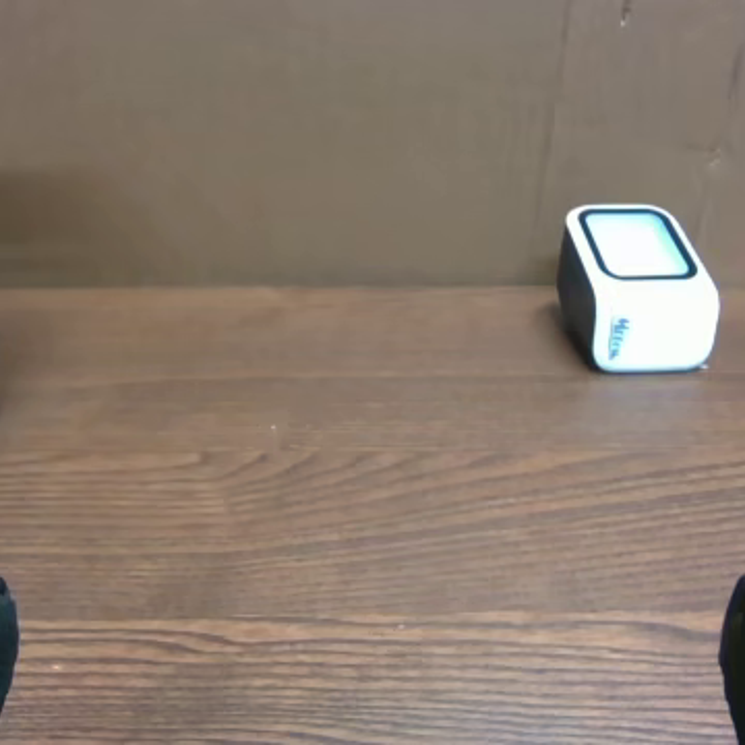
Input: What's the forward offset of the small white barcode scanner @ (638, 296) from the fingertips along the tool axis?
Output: Something like 36.7 cm.
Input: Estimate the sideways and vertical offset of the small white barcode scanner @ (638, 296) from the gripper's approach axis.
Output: It's 19.2 cm to the right and 8.3 cm down in the gripper's frame.
